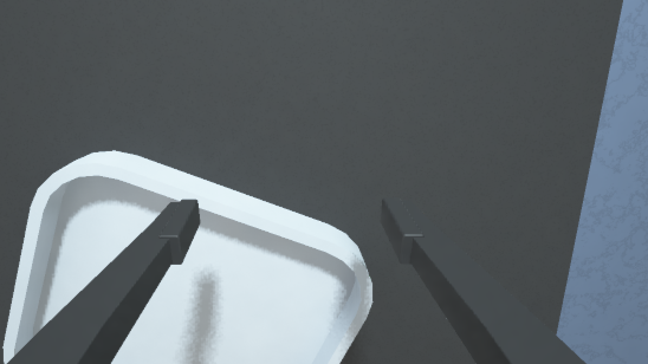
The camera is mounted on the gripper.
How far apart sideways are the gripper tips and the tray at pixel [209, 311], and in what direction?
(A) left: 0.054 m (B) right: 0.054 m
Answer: A
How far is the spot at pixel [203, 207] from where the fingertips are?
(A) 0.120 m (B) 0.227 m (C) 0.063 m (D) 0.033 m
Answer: C
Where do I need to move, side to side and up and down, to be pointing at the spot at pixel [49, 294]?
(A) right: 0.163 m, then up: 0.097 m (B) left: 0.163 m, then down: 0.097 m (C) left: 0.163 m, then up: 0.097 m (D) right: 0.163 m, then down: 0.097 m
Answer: B
